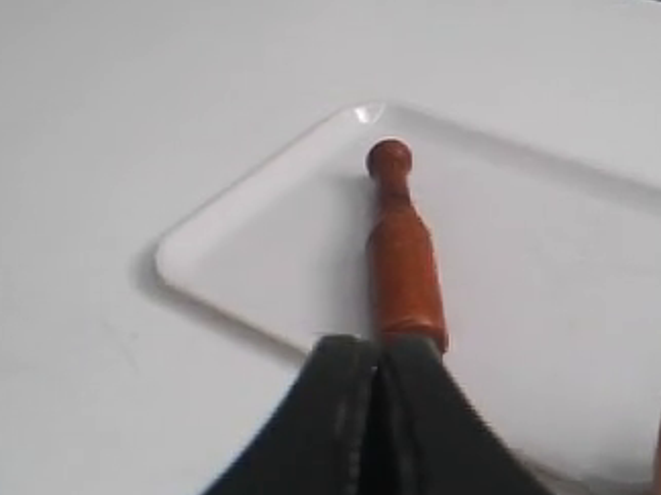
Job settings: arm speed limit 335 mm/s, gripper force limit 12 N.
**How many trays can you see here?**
There is one tray in view.

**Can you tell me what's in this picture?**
A reddish-brown, pestle-shaped object with a knobbed end lies on a white tray on a pale surface, with dark gripper fingers at the bottom and part of another reddish-brown thing at the right edge.

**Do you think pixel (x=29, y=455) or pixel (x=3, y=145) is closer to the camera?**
pixel (x=29, y=455)

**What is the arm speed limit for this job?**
335 mm/s

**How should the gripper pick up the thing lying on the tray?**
Close the fingers gently across its narrow neck or its thicker body, since the rounded surface could roll or slip.

